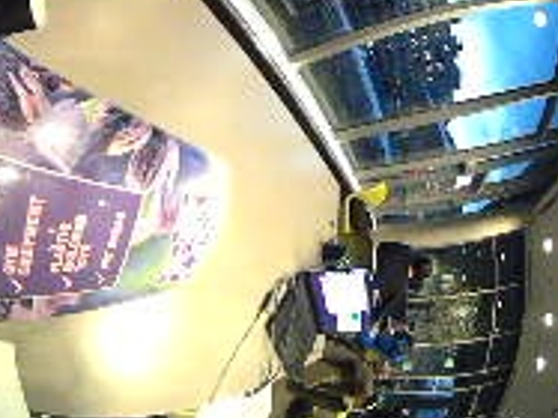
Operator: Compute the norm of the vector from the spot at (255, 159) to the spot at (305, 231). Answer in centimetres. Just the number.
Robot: 40.0
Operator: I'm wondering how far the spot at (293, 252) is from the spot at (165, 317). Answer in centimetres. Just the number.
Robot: 50.1
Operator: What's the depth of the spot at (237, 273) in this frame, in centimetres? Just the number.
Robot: 52.9
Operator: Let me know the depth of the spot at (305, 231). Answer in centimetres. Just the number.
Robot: 89.5
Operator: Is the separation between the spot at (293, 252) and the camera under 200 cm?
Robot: Yes
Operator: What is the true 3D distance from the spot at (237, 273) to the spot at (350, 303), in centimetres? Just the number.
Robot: 50.4
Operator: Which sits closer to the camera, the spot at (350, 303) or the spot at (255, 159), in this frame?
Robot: spot at (255, 159)
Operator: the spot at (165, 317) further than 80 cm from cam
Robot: No
